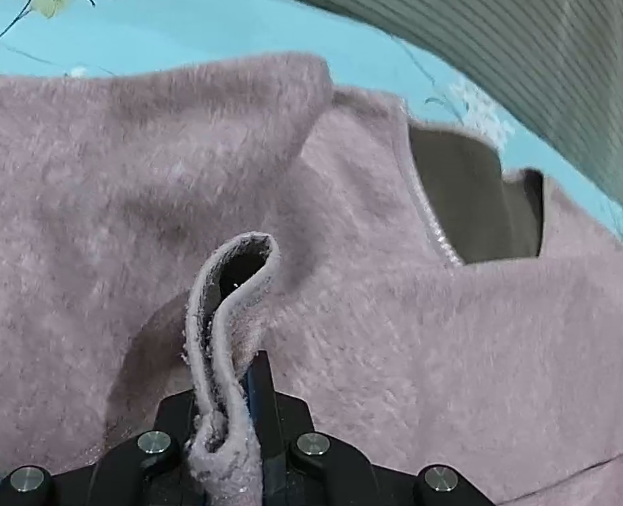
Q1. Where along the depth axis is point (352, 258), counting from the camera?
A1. About 20.4 cm.

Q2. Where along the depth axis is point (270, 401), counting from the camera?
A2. About 9.4 cm.

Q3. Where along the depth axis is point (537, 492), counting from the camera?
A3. About 19.3 cm.

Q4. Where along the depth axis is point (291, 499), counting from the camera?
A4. About 6.7 cm.

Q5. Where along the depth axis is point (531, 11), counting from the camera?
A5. About 27.5 cm.

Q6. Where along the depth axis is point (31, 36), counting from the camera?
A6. About 19.0 cm.

